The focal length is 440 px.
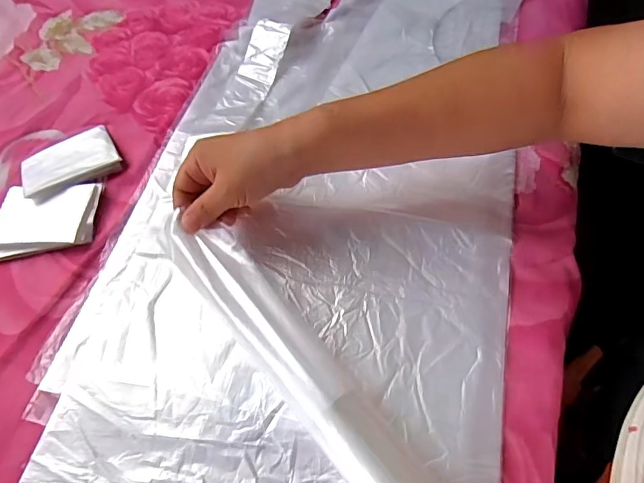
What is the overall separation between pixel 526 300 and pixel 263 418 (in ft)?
0.70

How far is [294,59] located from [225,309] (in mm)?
291

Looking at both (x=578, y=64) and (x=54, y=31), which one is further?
(x=54, y=31)

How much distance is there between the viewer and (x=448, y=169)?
1.268 feet

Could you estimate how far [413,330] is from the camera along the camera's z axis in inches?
12.85

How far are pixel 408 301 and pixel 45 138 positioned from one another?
0.39m

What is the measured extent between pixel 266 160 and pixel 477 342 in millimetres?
200

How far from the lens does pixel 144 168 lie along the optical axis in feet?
1.41

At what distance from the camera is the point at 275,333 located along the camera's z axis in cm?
29.6

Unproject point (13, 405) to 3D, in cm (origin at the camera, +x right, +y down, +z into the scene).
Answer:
(-22.1, 11.8, 32.9)

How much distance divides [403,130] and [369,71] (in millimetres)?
180

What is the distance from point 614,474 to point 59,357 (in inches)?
15.99

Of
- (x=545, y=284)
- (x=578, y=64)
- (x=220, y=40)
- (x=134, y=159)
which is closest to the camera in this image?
(x=578, y=64)

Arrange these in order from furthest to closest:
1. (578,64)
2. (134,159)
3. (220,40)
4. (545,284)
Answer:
1. (220,40)
2. (134,159)
3. (545,284)
4. (578,64)

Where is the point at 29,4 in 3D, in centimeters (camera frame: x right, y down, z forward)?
(-36.9, -30.0, 57.7)

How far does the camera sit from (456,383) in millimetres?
304

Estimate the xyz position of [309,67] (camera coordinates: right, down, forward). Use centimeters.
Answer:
(-1.3, -18.4, 46.8)

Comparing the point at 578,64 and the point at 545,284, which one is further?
the point at 545,284

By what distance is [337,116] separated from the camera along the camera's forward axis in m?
0.31

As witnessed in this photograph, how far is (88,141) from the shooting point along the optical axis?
17.27 inches

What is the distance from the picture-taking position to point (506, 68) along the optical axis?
0.962ft

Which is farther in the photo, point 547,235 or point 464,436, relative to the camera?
point 547,235

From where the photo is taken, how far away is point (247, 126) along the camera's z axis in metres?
0.43
